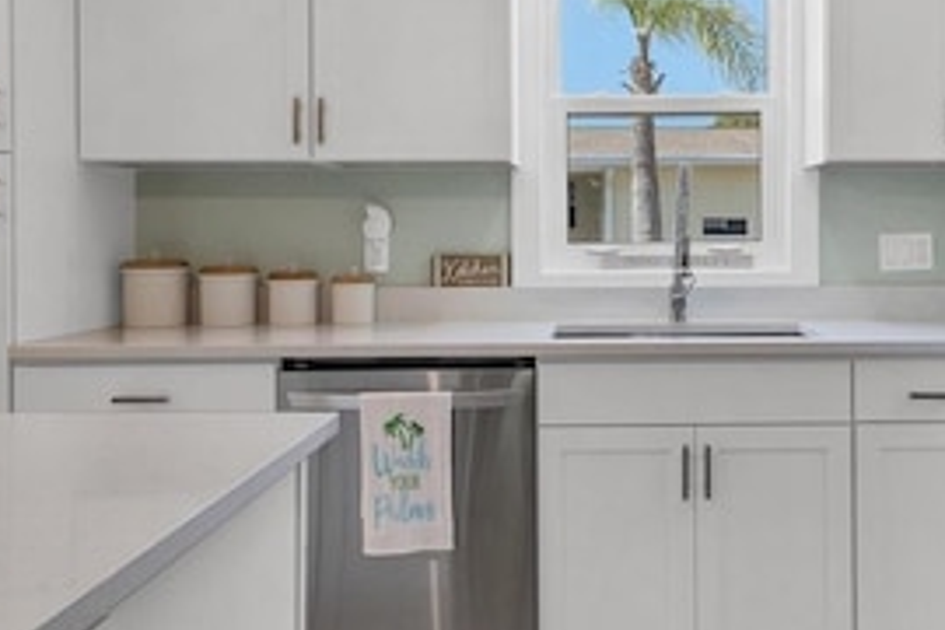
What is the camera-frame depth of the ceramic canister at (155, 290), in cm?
314.3
